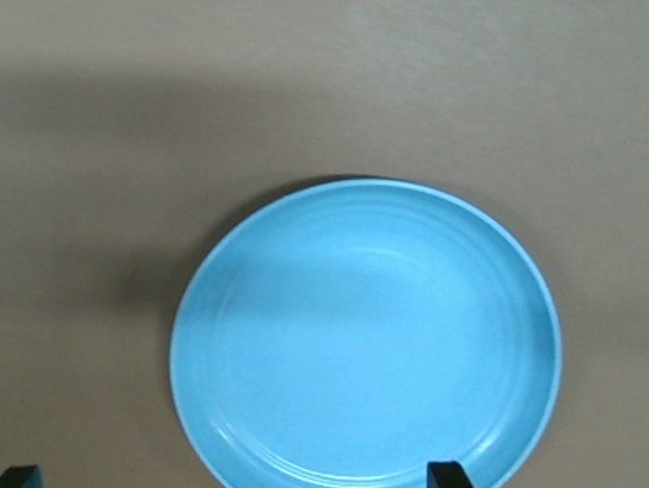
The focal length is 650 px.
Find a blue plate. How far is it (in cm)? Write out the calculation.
Location: (367, 334)
Endpoints: (191, 443), (537, 270)
Apparent span = √((537 − 191)² + (443 − 270)²) = 387 px
Real span ≈ 19.5 cm
Depth = focal length × real span / apparent span = 650 × 19.5 / 387 = 32.8 cm
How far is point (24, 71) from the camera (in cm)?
32.0
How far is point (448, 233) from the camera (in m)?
0.33
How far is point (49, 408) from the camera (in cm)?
36.5
